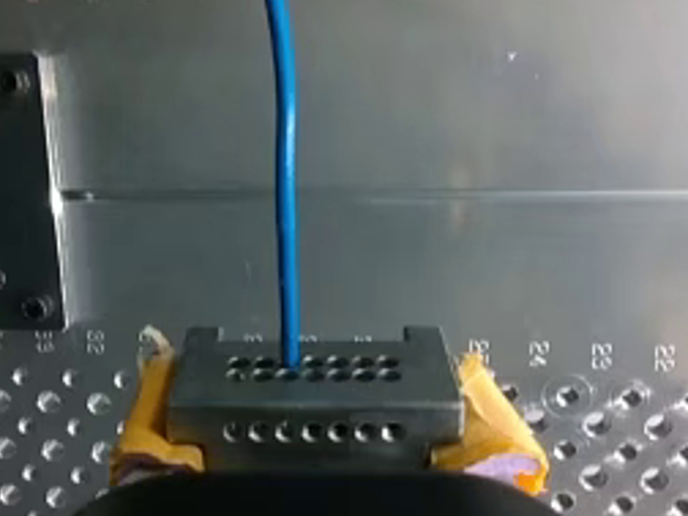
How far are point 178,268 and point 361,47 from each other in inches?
3.92

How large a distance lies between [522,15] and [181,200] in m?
0.13

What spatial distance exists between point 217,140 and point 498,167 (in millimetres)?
94

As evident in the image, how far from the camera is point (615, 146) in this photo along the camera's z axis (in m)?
0.27

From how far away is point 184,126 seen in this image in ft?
0.92

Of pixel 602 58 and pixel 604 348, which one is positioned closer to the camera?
pixel 602 58

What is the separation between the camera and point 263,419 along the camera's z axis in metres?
0.11

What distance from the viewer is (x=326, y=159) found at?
10.91 inches

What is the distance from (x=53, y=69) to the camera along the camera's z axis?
279 mm

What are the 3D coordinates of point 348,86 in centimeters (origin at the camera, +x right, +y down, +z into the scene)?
(0.1, -5.6, 27.1)

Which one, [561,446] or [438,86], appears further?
[561,446]

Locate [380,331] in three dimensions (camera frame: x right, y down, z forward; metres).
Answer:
(0.013, 0.026, 0.289)

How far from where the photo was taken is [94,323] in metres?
0.30

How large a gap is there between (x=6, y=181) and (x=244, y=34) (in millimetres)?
99

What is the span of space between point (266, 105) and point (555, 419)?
0.15 meters

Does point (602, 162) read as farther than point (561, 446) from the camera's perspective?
No

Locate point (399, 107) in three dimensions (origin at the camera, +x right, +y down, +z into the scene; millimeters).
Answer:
(18, -49, 271)

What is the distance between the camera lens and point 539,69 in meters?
0.26

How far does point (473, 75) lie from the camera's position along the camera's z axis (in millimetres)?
266

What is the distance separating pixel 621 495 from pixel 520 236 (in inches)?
3.92

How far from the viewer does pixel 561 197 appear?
0.27m
